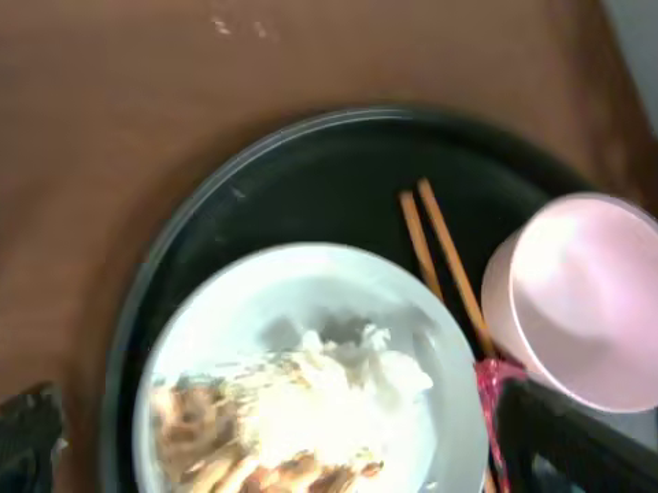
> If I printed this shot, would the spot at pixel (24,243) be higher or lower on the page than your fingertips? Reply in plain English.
The spot at pixel (24,243) is higher in the shot.
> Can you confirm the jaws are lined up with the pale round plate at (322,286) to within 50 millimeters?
Nope.
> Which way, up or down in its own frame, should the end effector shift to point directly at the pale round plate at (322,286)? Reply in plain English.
To aim directly at the pale round plate at (322,286), the end effector must shift, in its own frame, down.
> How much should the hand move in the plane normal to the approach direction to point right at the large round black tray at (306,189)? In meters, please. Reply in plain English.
The sideways and vertical offset from the gripper's axis to the large round black tray at (306,189) is 0.015 meters to the right and 0.021 meters down.
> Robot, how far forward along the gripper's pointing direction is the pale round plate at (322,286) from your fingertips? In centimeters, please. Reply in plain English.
The remaining forward travel before the fingers are even with the pale round plate at (322,286) is 15.9 centimeters.
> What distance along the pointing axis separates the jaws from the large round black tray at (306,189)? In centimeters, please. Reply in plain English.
Moving straight along its axis, the tool tip reaches the level of the large round black tray at (306,189) after 20.4 centimeters.
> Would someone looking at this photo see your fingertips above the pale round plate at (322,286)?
Nope.
